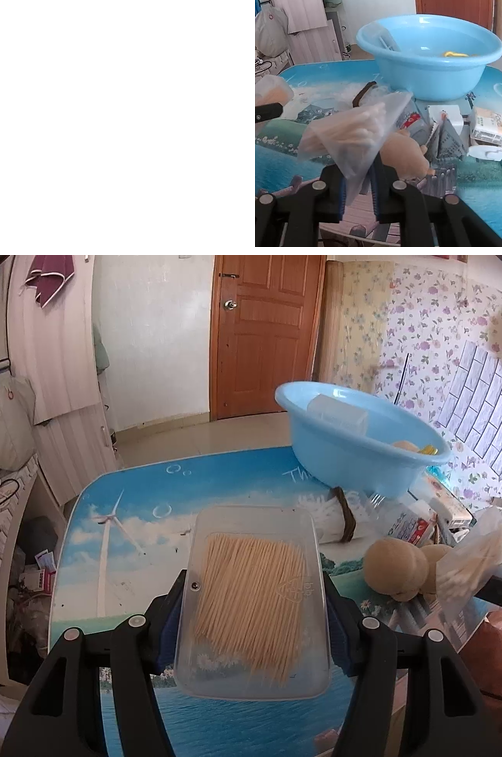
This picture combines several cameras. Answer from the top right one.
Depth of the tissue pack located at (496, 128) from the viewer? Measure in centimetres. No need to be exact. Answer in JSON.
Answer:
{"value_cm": 17}
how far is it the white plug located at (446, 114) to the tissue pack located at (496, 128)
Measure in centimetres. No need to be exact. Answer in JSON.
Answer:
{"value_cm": 7}
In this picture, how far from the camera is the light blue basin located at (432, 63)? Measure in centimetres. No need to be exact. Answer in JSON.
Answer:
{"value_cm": 17}
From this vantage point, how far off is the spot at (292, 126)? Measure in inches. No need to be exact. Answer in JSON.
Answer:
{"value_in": 10}
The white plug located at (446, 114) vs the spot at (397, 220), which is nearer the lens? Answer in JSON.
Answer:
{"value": "spot at (397, 220)"}
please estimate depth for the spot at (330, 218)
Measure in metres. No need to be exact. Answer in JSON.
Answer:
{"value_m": 0.07}
